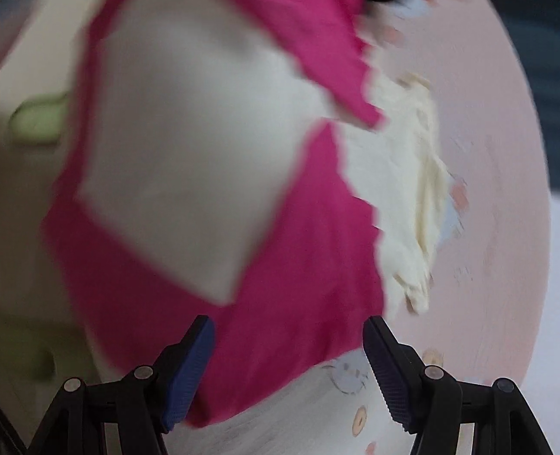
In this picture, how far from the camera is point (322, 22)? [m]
0.200 m

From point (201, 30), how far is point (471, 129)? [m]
0.600 m

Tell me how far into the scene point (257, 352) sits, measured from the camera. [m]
0.154 m

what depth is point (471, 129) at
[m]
0.461 m

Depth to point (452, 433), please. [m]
0.040 m

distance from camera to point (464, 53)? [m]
0.446 m

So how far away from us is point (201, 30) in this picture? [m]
0.118 m

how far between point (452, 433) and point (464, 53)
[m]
0.774 m

